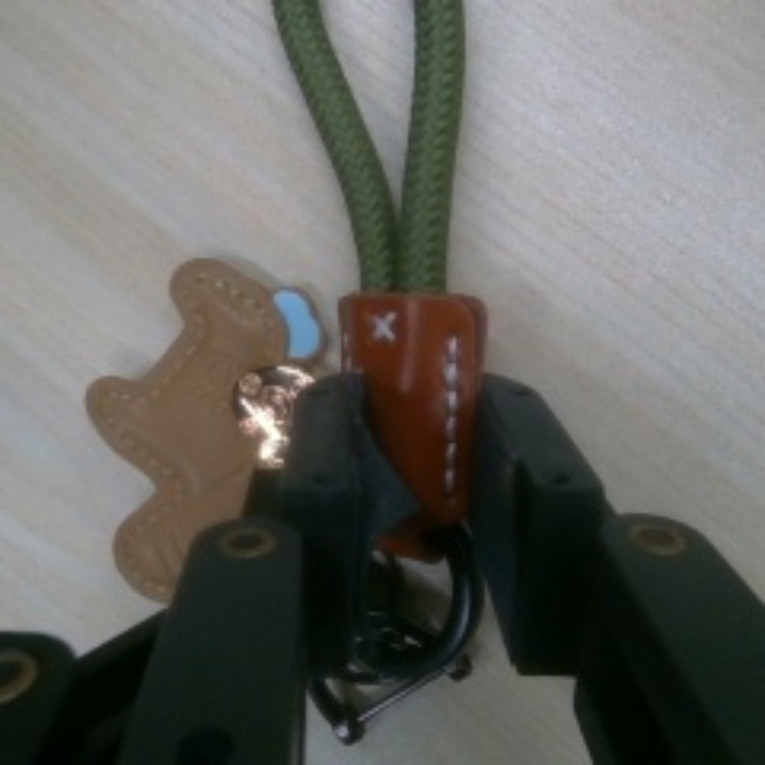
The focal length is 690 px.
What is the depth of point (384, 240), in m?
0.106
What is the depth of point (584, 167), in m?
0.102
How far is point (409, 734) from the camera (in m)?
0.116
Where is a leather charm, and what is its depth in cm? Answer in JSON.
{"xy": [412, 336], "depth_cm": 8.6}
